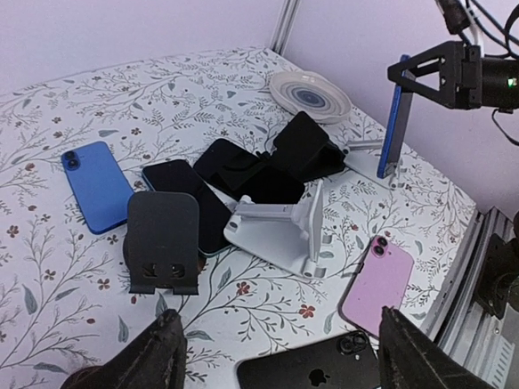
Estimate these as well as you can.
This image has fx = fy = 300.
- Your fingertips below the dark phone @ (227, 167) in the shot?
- Yes.
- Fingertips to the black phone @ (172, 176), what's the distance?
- 12.3 inches, roughly.
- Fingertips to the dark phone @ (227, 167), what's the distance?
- 12.9 inches, roughly.
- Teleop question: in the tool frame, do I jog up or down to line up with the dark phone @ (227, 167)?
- To aim directly at the dark phone @ (227, 167), the end effector must shift, in its own frame, down.
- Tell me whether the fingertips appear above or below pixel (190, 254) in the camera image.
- In the camera image, the fingertips are below pixel (190, 254).
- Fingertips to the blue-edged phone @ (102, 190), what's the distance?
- 12.6 inches, roughly.
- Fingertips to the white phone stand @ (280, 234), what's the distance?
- 10.4 inches, roughly.
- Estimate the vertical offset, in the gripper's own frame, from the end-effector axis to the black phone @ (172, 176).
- The up/down offset of the black phone @ (172, 176) from the tool axis, in the end effector's frame, is 3.0 inches down.
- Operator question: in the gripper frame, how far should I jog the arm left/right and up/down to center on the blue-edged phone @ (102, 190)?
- Aligning the claw with the blue-edged phone @ (102, 190) in the end effector's frame takes 8.6 inches left and 2.9 inches down.
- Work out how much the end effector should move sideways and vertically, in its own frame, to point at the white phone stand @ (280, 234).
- The gripper should go 0.1 inches left and 5.2 inches down.
